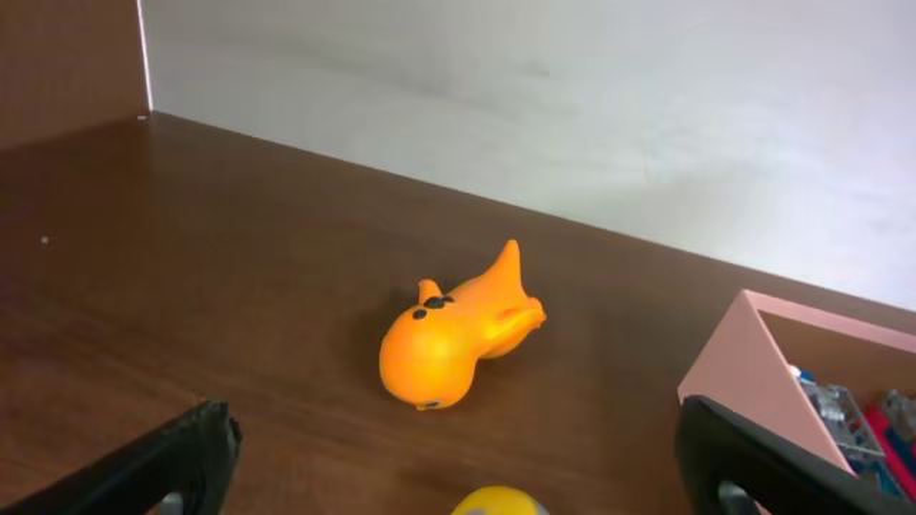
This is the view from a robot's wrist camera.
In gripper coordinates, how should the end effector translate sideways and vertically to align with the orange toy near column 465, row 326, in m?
0.004 metres right, 0.098 metres down
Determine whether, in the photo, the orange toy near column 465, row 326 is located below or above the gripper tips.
above
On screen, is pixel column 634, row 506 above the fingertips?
no
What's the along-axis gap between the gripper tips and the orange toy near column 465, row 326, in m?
0.178 metres
